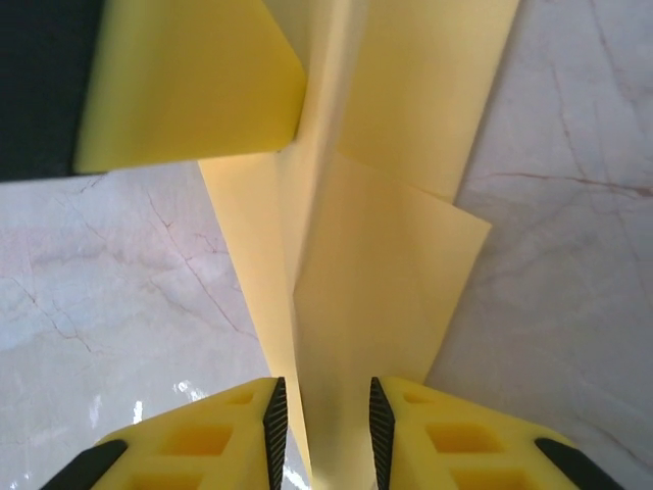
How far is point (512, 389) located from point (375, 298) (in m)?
0.04

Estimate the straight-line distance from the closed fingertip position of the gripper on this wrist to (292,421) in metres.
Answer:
0.03

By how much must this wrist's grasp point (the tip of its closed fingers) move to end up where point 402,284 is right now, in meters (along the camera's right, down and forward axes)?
(0.018, -0.026, 0.002)

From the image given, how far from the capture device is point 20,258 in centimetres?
20.0

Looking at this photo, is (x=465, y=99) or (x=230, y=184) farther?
(x=230, y=184)

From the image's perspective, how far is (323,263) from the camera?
0.342 feet

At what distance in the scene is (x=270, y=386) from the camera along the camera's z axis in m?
0.08

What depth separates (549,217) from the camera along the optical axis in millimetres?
78

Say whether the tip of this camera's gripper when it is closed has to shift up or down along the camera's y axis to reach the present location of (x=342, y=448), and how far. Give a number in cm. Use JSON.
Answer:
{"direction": "down", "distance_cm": 2.0}

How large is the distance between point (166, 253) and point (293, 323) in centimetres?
5.7

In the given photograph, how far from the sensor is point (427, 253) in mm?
91

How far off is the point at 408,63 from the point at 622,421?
0.08m

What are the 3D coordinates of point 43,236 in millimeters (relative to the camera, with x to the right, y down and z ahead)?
(-130, -5, 186)

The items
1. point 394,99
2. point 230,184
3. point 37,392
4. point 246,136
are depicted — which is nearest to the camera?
point 246,136

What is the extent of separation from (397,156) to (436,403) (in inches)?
2.08

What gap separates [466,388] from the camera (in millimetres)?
89

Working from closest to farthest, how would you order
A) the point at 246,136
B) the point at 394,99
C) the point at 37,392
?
the point at 246,136, the point at 394,99, the point at 37,392

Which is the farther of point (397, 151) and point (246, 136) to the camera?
point (397, 151)

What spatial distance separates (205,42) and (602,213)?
7.4 cm

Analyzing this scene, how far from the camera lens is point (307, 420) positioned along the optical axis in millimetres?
112

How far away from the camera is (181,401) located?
141 mm

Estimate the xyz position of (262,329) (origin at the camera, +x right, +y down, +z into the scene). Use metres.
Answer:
(-0.017, 0.024, 0.118)

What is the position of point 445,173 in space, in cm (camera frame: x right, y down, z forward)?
(2.7, -1.6, 8.7)

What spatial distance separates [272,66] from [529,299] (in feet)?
0.22

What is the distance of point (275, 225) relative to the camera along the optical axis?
0.11 metres

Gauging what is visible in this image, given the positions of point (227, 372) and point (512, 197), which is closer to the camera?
point (512, 197)

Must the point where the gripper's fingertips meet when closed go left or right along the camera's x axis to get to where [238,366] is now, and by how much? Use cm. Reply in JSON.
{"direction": "left", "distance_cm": 2.8}
